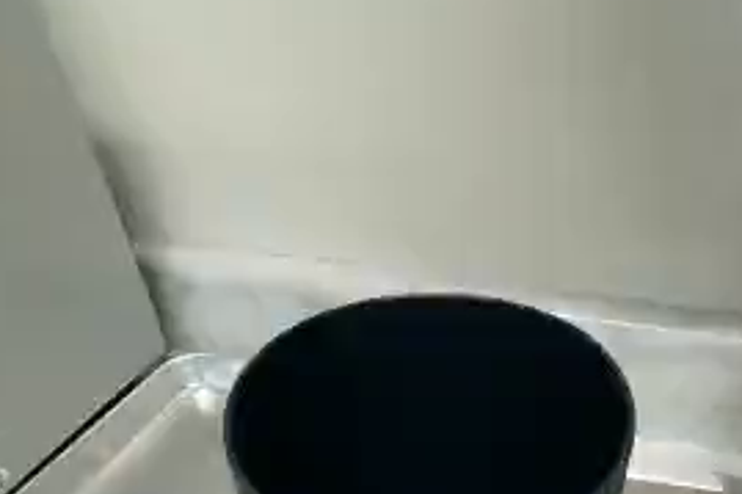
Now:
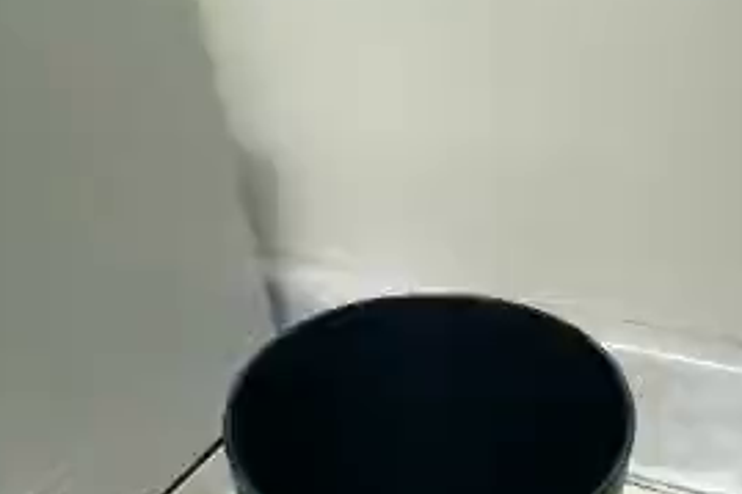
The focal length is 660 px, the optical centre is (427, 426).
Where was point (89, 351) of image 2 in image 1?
out of view
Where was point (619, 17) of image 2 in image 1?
[418, 5]
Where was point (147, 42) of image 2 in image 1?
out of view
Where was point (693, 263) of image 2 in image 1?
[513, 222]
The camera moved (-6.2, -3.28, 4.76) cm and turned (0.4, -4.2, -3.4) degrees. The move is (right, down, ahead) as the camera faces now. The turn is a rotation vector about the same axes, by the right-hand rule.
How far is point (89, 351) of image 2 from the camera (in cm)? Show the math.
In image 1: out of view, so can't triangulate
Depth: about 35.6 cm
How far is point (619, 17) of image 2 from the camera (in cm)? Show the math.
In image 1: (418, 5)
Lens distortion: small
Corrected for the turn = (418, 5) rotated by (-0.4, 4.2, 3.4) degrees = (491, 12)
Parallax in x = 491 - 619 = -128 px
Pixels from centre = 491 - 427 = 64 px
Depth = (focal length * move right - pixels from centre * move ahead) / parallax = (660 * (-6.2) - 64 * 4.76) / (-128) = (-4092 - 304.64) / (-128) = -4396.64 / (-128) = 34.3 cm
